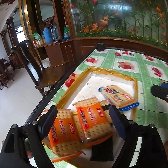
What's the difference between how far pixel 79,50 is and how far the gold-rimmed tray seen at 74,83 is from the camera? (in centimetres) 110.7 cm
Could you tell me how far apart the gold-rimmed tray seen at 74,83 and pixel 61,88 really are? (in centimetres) 7.0 cm
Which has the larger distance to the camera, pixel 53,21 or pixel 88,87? Pixel 53,21
